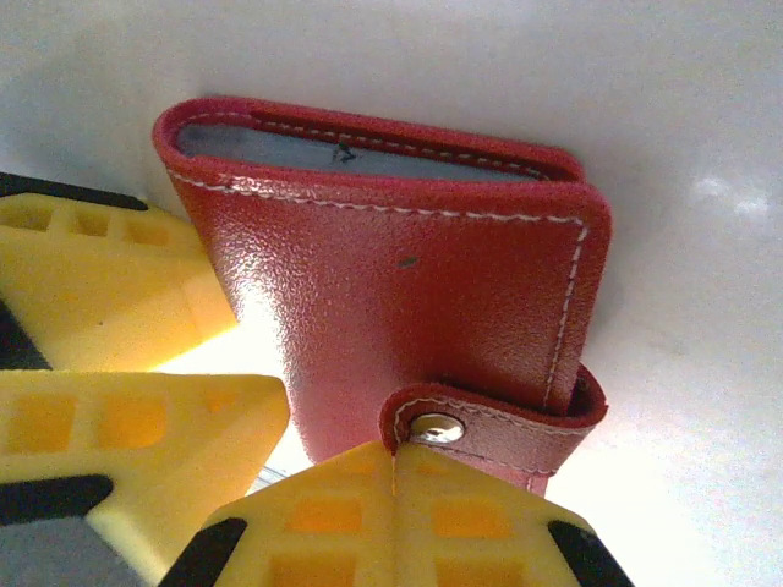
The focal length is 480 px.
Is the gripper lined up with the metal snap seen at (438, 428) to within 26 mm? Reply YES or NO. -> YES
